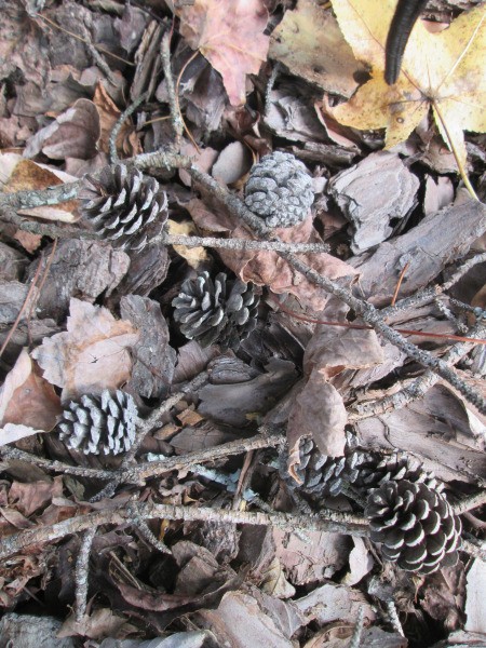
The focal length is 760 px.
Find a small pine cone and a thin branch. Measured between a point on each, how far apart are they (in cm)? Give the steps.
Small pine cone: pixel (414, 526), depth: about 38.0 cm
Thin branch: pixel (147, 429), depth: about 40.7 cm
Offset across the image: about 14.4 cm
Depth offset = 40.7 - 38.0 = 2.7 cm
Total distance = sqrt(offset across the image^2 + depth offset^2) = sqrt(14.4^2 + 2.7^2) = 14.7 cm
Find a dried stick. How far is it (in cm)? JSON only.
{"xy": [239, 244], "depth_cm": 39.4}
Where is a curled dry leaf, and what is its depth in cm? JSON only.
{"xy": [271, 260], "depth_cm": 41.3}
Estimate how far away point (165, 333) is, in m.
0.424
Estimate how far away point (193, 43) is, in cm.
43.2
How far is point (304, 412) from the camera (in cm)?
38.4
